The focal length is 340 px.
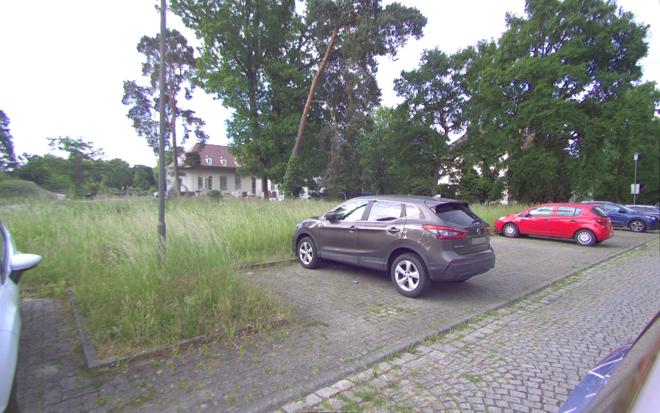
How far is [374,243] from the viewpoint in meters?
6.06

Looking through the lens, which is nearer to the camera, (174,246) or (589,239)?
(174,246)

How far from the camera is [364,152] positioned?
64.2 metres

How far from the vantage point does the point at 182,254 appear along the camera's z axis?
4.81 m

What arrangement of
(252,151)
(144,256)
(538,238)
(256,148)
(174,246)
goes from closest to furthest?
(144,256)
(174,246)
(538,238)
(256,148)
(252,151)

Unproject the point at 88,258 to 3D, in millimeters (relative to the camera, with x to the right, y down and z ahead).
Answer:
(-3816, 875, 5502)

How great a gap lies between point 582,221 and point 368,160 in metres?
49.8

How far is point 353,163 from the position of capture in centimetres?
6129

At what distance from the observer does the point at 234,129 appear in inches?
1337

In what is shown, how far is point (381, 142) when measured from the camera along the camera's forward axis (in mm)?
61371

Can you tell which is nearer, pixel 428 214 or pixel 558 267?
pixel 428 214

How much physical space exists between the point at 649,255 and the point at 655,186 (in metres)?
80.9

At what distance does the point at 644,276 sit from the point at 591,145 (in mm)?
37328

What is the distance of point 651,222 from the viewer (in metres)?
18.4

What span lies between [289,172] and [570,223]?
2188cm

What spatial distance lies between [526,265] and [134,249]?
800 cm

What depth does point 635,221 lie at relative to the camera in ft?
61.9

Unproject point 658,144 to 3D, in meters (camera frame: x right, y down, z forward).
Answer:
(56.02, -9.47, 57.43)

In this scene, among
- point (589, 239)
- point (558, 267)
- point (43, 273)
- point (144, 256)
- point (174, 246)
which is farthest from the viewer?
point (589, 239)

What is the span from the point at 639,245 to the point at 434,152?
2470cm

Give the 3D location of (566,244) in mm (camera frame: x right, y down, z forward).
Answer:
(8269, 1393, 11703)

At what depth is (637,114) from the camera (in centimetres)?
3341

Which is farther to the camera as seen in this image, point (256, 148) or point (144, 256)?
point (256, 148)
